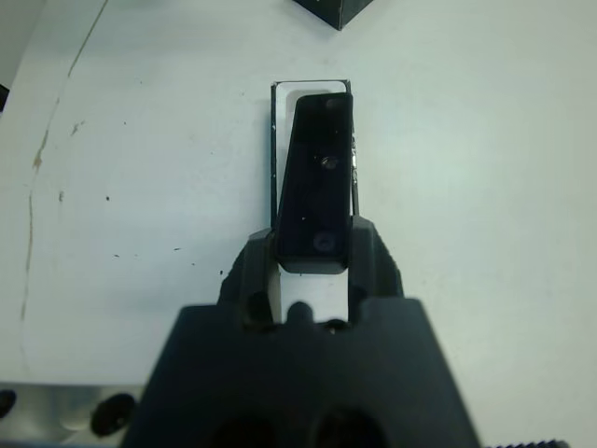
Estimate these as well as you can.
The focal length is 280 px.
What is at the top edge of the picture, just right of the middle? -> The corner of a black box-like object
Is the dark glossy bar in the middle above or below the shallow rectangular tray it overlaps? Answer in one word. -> Above
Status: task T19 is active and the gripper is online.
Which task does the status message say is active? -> The active task is T19.
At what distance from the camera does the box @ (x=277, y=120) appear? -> about 16.6 centimetres
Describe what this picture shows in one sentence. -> A dark gripper holds a glossy black bar over a shallow, white-lined rectangular box on a scuffed white surface.
